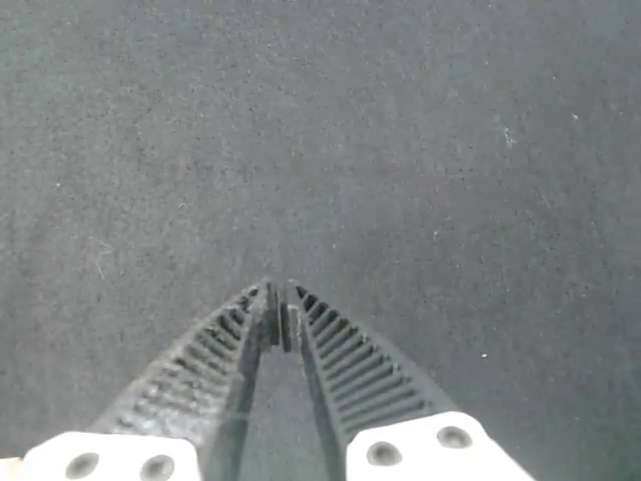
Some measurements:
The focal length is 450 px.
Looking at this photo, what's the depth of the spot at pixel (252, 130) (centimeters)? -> 18.9
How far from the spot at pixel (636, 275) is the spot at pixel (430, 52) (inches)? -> 4.7
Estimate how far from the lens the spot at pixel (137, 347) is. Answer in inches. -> 6.8
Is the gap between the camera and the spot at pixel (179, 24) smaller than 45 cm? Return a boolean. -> true
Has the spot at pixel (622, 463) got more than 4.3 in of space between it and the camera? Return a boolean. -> true
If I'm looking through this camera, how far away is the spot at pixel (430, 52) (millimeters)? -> 193
